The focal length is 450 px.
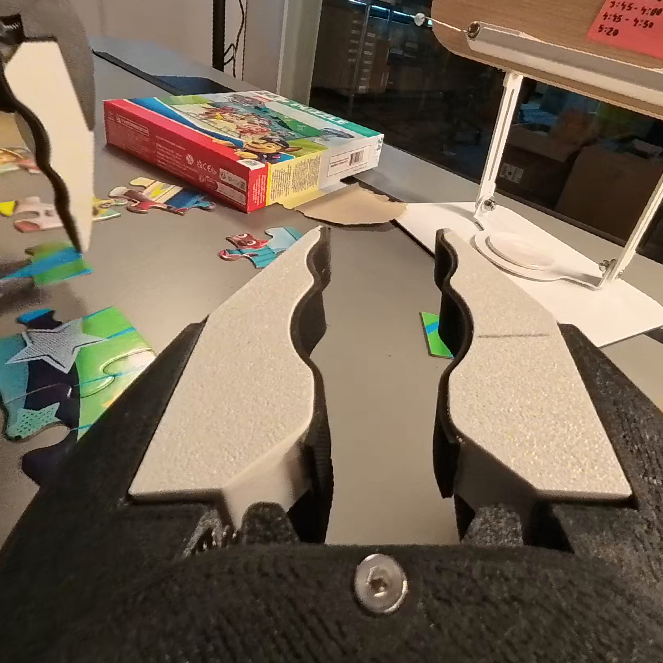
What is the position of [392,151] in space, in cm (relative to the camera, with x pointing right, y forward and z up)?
(8.8, 58.3, 24.9)

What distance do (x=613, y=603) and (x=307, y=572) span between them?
0.110ft

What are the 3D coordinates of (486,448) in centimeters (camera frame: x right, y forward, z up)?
(2.4, 6.9, -1.7)

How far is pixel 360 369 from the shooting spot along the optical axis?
248 mm

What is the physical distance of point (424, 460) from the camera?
208 millimetres

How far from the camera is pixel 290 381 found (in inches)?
3.31

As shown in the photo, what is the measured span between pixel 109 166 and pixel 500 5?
1.159 feet

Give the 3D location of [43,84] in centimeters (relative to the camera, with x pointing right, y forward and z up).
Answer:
(-13.0, 20.9, 11.4)

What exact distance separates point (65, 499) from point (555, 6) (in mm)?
395

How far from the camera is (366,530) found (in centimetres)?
18.1

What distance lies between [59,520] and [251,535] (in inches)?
1.04

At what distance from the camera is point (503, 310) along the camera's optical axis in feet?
0.310

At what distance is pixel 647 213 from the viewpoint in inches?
11.63

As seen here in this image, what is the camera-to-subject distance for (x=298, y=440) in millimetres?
74

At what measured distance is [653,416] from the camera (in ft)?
0.231

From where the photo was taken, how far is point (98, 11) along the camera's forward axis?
2.635 metres
